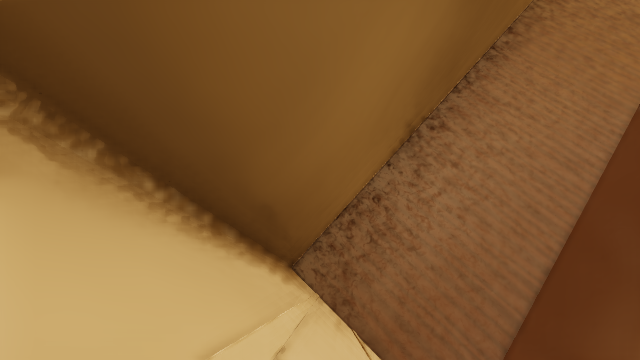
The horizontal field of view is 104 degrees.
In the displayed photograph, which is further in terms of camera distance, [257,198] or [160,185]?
[257,198]

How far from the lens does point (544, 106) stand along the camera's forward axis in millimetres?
1304

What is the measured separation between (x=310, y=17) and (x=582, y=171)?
1.537 m

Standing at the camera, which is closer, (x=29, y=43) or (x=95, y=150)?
(x=29, y=43)

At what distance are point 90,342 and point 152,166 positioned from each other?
16.7 cm

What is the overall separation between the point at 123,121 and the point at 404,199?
109.3 centimetres

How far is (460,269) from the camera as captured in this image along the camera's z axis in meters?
1.002

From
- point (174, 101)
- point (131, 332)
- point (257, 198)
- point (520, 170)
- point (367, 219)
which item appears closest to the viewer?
point (131, 332)

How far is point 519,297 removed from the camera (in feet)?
3.146

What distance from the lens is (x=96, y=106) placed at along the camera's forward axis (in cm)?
13.9

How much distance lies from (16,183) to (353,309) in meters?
1.027

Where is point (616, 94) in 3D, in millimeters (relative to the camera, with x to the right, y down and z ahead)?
(1560, -450, 1326)

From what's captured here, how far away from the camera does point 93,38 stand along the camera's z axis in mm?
121

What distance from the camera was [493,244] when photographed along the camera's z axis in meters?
1.037

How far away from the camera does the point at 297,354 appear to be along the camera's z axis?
164 millimetres

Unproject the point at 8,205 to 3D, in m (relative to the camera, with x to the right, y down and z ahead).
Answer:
(-0.083, 0.007, 0.067)

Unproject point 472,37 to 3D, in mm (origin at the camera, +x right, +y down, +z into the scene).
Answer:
(526, -491, 869)

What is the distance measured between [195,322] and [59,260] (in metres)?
0.049

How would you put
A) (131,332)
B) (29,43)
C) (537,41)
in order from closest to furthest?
(131,332) < (29,43) < (537,41)

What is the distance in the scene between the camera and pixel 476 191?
3.705 ft

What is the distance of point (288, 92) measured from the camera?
266 mm

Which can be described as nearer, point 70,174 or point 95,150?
point 70,174

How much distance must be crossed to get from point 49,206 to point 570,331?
1.149 meters
